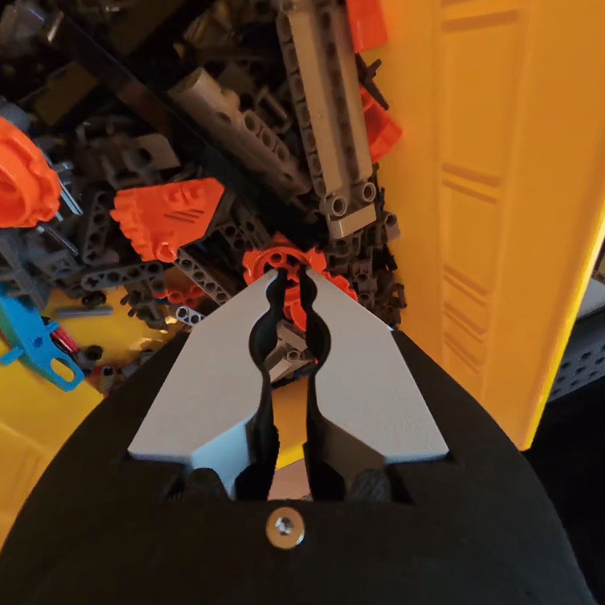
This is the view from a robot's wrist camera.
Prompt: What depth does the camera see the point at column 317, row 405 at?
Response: 7.4 cm

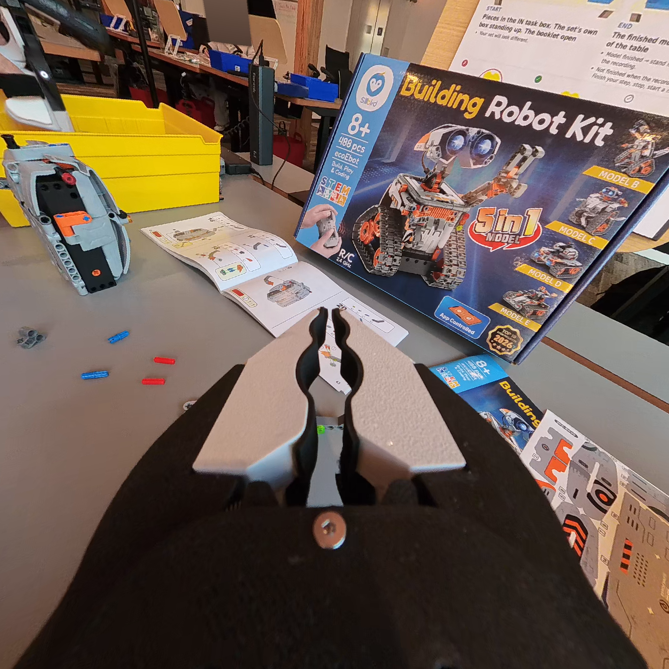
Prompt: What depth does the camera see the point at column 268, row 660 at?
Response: 3.7 cm

